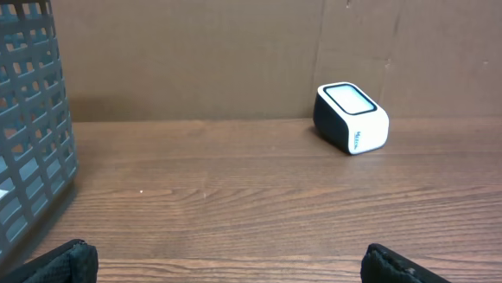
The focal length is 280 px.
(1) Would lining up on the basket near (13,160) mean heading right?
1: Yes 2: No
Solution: 2
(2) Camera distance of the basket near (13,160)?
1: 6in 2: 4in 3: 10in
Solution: 3
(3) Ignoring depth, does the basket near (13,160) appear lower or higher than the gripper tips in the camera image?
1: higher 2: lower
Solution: 1
